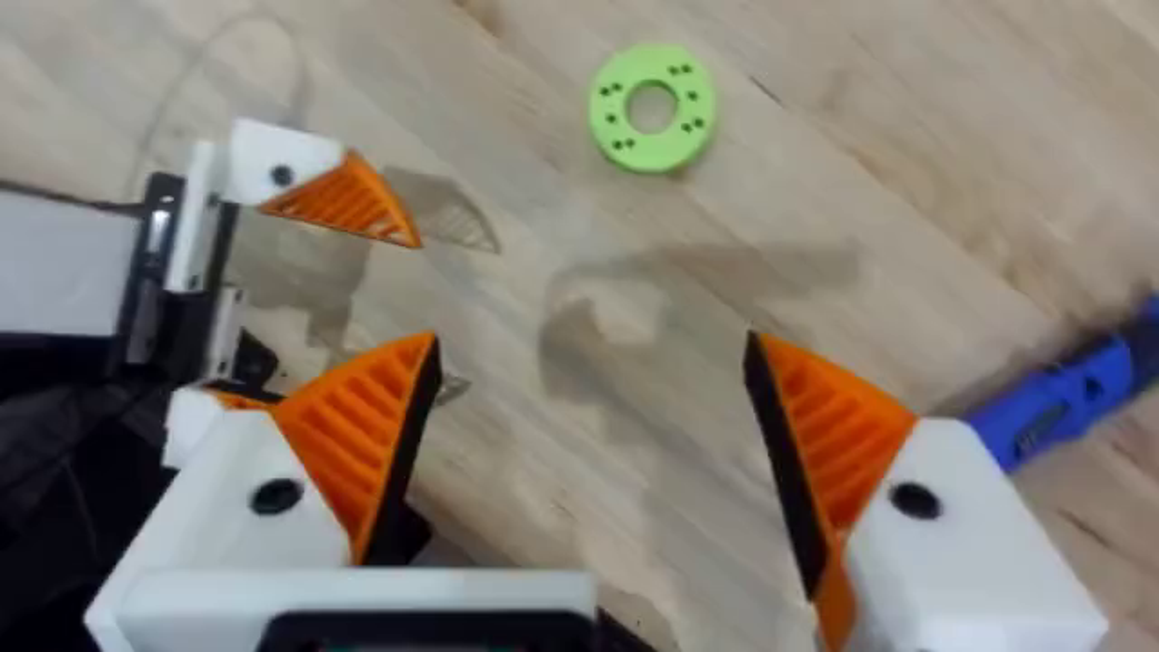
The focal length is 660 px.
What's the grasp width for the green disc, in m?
0.09 m
